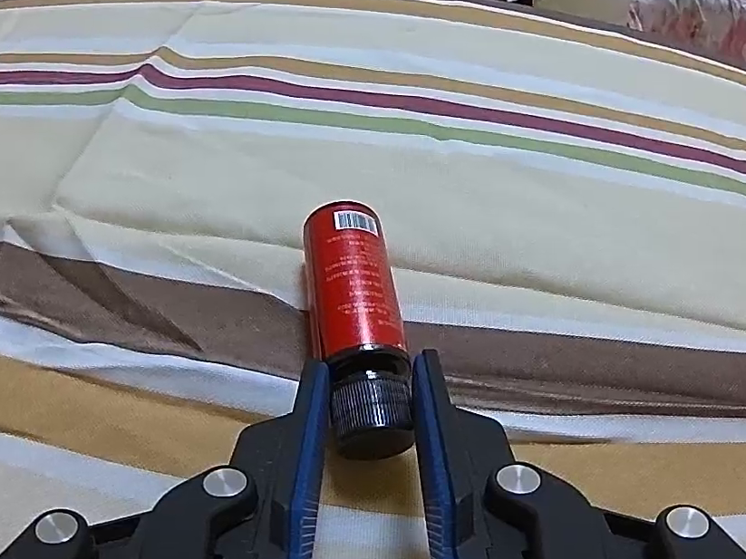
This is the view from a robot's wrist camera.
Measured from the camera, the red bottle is 0.13 meters away.
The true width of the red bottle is 0.02 meters.
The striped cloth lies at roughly 0.15 meters from the camera.
